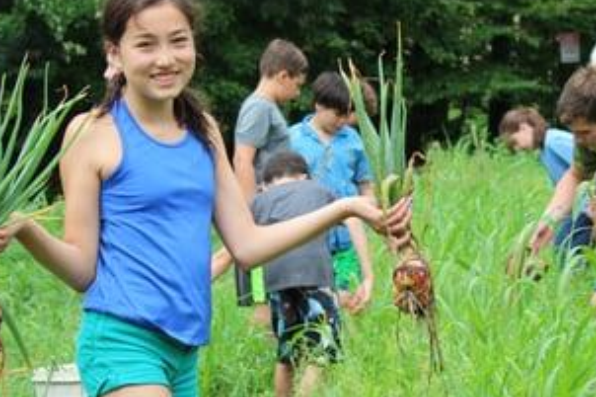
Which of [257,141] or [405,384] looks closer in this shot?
[405,384]

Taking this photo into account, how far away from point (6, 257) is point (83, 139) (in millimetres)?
6930

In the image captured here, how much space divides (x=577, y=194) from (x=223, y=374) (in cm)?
161

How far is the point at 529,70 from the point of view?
24785 mm

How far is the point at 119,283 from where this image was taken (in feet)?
12.8

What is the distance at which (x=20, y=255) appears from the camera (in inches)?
428

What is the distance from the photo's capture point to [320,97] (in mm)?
7829

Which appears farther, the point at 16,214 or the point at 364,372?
the point at 364,372

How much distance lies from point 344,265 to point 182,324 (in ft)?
12.8

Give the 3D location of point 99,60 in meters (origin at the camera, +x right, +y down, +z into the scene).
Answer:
(-2.38, -1.66, 21.28)

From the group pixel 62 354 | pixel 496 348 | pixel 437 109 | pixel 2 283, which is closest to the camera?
pixel 496 348

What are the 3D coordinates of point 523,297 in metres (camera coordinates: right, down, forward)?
(0.79, 0.35, 6.13)

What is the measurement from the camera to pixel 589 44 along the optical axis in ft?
83.7

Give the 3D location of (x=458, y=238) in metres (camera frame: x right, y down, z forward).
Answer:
(0.72, 0.18, 7.86)

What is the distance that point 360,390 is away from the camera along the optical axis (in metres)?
5.60

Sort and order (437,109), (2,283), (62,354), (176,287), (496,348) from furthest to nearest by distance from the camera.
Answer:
1. (437,109)
2. (2,283)
3. (62,354)
4. (496,348)
5. (176,287)

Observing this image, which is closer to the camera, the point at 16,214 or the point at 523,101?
the point at 16,214

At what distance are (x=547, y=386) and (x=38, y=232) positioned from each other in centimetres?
130

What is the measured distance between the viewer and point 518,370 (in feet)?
16.1

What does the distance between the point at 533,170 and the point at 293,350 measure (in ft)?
19.4

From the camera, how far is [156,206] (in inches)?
155

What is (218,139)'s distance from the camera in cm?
419

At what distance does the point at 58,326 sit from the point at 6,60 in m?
12.2
